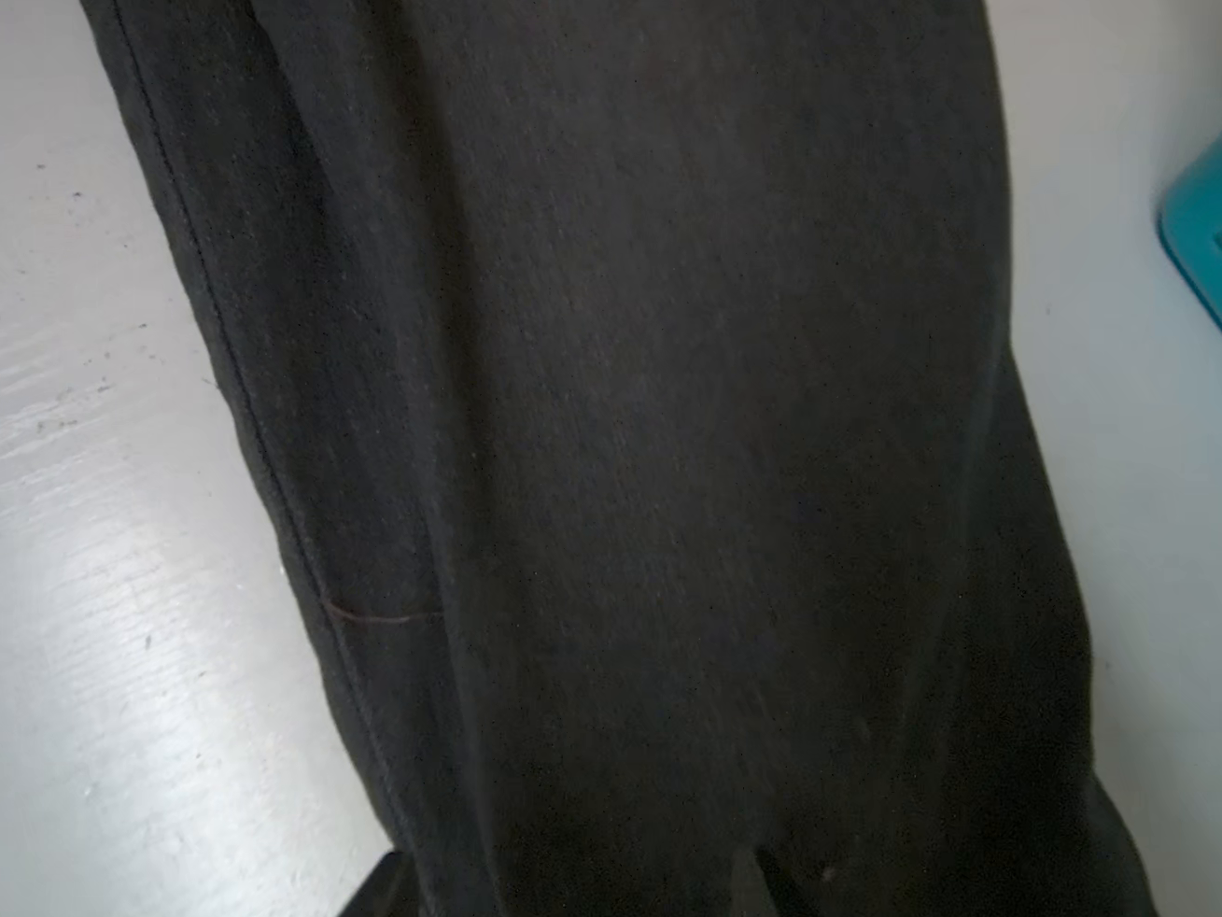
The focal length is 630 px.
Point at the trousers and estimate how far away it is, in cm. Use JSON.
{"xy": [442, 278], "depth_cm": 14.3}
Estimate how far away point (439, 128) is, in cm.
14.5
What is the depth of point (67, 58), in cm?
15.3
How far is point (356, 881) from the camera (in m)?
0.142
